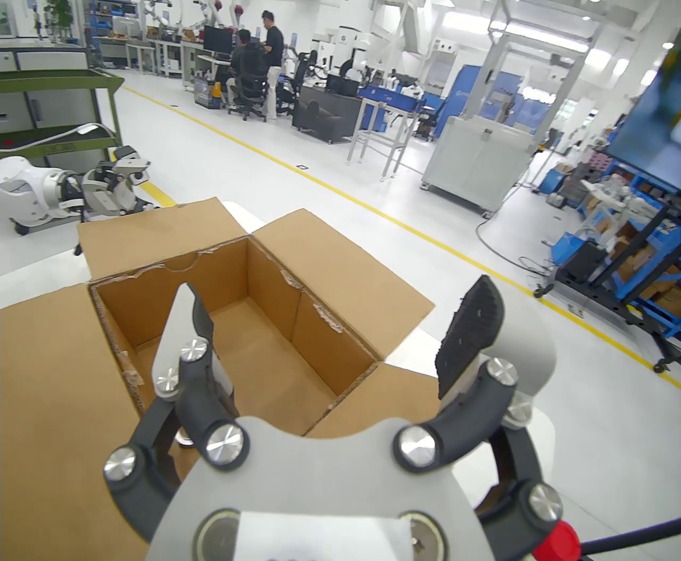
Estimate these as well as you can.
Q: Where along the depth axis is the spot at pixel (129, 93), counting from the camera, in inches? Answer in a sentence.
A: From the lens, the spot at pixel (129, 93) is about 139.0 inches away.
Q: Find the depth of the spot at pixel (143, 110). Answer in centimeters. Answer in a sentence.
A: Looking through the camera, the spot at pixel (143, 110) is about 317.6 centimeters away.
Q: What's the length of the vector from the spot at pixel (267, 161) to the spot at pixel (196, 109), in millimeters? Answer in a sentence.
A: The spot at pixel (267, 161) and the spot at pixel (196, 109) sit about 1915 millimeters from each other.
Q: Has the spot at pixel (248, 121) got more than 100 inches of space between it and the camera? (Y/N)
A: Y
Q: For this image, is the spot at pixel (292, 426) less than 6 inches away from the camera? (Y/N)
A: N
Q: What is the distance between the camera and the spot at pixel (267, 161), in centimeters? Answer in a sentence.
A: The distance between the lens and the spot at pixel (267, 161) is 285.1 centimeters.
